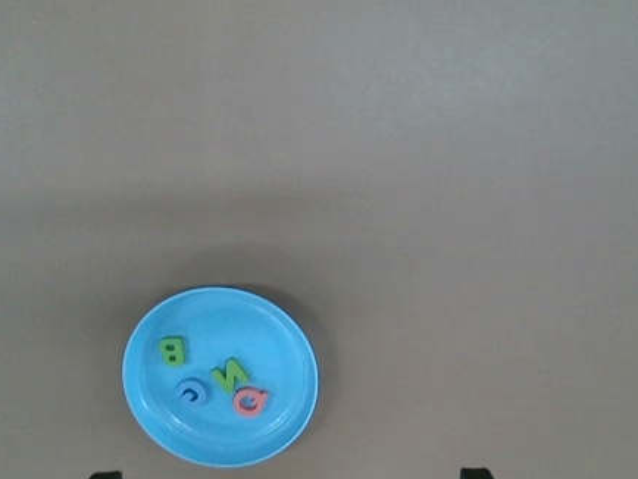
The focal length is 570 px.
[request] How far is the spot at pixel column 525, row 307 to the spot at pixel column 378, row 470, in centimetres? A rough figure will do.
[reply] 24 centimetres.
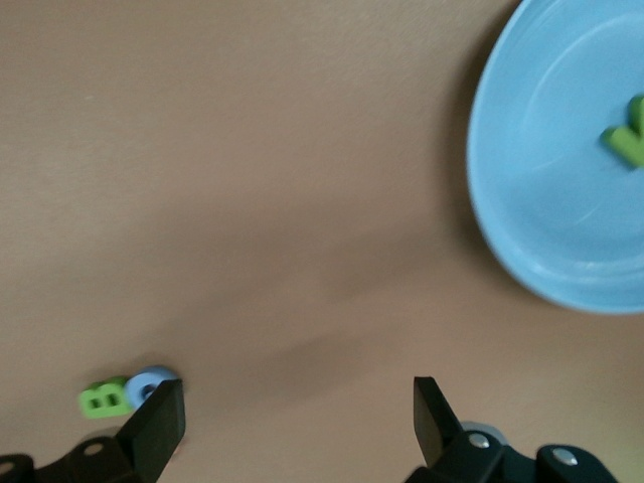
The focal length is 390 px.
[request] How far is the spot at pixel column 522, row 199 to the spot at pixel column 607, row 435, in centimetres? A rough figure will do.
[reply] 20 centimetres.
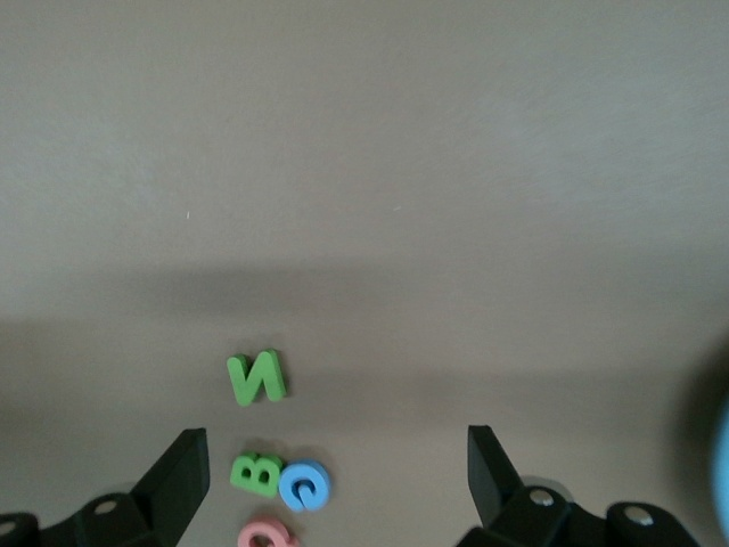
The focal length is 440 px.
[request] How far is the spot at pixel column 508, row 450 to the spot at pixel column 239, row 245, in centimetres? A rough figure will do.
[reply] 20 centimetres.
